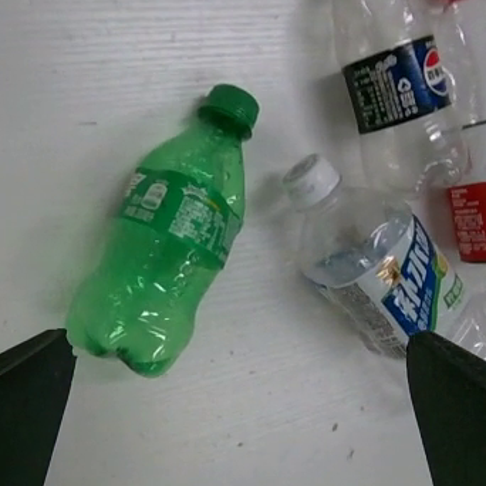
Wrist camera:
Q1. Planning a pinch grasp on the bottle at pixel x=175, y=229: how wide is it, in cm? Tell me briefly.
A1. 5.7 centimeters or so.

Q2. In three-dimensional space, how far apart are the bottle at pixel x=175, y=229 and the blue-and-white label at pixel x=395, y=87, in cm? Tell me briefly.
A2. It's about 14.7 centimeters.

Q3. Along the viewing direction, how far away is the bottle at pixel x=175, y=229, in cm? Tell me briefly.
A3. About 26.4 centimeters.

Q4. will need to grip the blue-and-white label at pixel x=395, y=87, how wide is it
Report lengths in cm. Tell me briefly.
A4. About 5.4 centimeters, judging by the image.

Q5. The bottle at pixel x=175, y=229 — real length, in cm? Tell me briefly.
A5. It comes to about 15.3 centimeters.

